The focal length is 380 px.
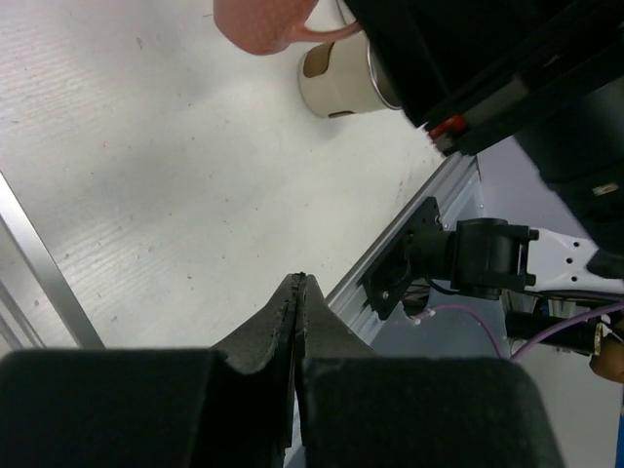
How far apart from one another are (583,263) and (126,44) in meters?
0.43

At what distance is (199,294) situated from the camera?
11.34 inches

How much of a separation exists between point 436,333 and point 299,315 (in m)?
0.55

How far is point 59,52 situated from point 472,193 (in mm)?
636

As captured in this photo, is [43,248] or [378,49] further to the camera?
[378,49]

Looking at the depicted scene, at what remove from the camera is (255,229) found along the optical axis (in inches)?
12.86

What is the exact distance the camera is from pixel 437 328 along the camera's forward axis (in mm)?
603

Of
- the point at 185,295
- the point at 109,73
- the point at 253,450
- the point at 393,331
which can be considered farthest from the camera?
the point at 393,331

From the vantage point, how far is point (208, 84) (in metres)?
0.28

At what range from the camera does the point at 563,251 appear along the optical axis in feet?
1.24

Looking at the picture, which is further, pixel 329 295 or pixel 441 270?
pixel 441 270

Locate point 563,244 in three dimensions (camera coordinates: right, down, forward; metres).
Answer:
(0.247, 0.007, 0.379)

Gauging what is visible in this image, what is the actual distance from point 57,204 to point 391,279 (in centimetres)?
35.2

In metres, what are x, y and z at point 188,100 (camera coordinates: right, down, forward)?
(-0.094, -0.099, 0.274)

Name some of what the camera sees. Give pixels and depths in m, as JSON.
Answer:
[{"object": "brown cup", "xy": [336, 79], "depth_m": 0.325}, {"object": "orange mug", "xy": [264, 23], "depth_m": 0.201}]

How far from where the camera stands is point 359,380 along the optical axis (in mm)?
32

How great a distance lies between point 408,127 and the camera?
0.51m

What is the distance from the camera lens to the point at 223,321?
0.30 meters
